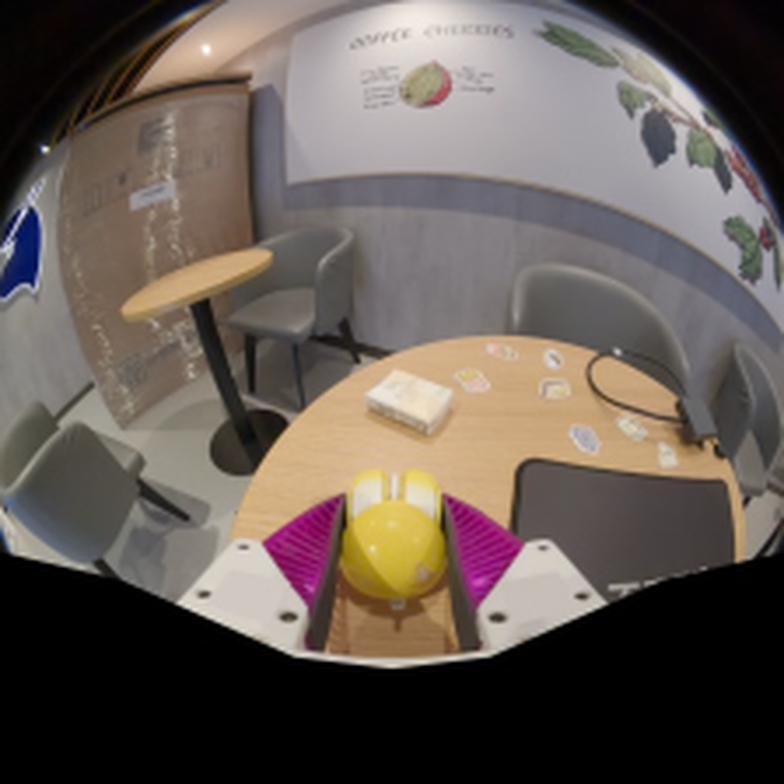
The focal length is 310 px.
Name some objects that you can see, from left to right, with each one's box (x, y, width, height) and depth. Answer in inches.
- small round wooden table: [122, 248, 165, 228]; 47.9 in
- gray chair: [224, 228, 136, 182]; 60.2 in
- small round wooden table: [231, 336, 515, 322]; 11.5 in
- sticker: [455, 368, 35, 24]; 12.6 in
- sticker: [486, 343, 32, 17]; 14.5 in
- gray chair: [508, 262, 182, 130]; 33.6 in
- sticker: [539, 378, 31, 21]; 12.2 in
- sticker: [542, 346, 22, 25]; 14.1 in
- sticker: [570, 424, 32, 31]; 9.8 in
- sticker: [616, 413, 32, 28]; 10.1 in

